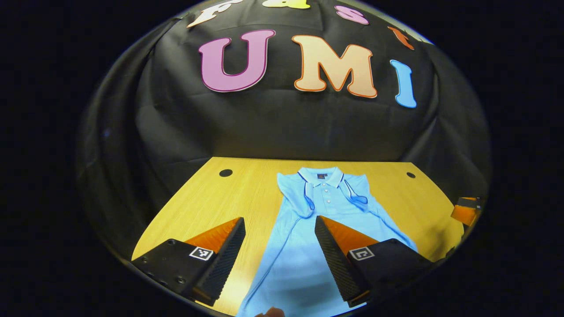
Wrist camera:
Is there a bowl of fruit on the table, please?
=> No, there isn't.
how far away is the light blue polo shirt at (x=304, y=241) from the spot at (x=193, y=171)
(Unit: centimeters) Number only.
=> 63.0
What's the z-distance of the light blue polo shirt at (x=304, y=241) from the camera? (Unit: centimeters) Number only.
=> 24.7
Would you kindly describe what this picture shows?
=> A fisheye view shows a two-fingered gripper over a light blue polo shirt laid on a wooden table, with colourful letters on a black cloth behind it.
What distance separates the spot at (x=309, y=203) from the wooden table at (x=211, y=198)? (Unit: centimeters) Number only.
=> 28.2
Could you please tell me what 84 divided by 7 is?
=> 12
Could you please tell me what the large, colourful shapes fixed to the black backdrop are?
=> Letters of the alphabet
